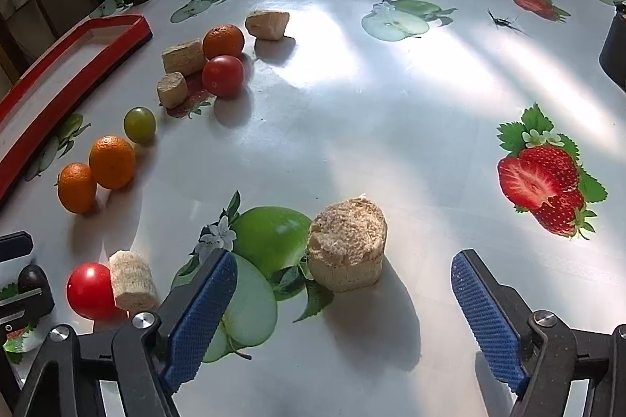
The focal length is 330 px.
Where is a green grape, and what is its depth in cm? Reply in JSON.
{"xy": [138, 124], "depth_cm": 19.9}
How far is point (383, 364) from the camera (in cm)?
11.8
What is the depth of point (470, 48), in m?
0.243
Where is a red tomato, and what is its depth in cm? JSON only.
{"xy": [224, 71], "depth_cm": 21.4}
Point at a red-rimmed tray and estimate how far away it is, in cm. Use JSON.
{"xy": [91, 50], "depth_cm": 34.8}
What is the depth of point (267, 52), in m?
0.263
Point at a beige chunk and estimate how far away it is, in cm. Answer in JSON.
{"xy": [348, 234], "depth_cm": 12.8}
